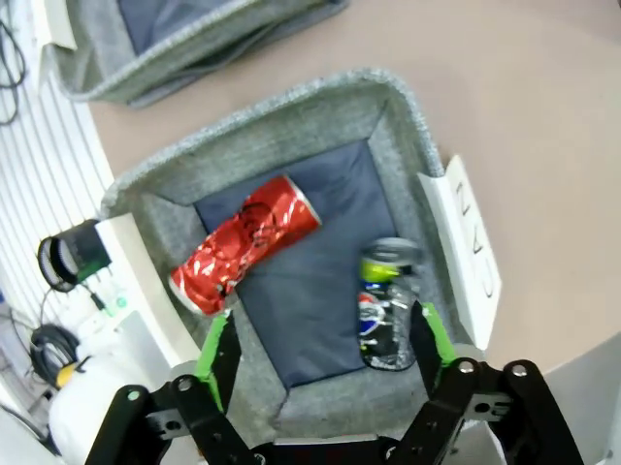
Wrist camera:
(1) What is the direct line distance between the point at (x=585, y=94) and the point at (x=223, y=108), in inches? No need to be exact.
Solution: 13 in.
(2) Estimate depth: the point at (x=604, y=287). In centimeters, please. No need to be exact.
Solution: 27 cm.
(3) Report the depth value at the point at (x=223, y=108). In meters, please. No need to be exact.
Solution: 0.30 m.
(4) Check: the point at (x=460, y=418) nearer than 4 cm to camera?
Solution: No.
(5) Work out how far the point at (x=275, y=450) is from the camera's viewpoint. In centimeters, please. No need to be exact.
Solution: 8 cm.
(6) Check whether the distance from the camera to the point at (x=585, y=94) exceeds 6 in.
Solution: Yes.
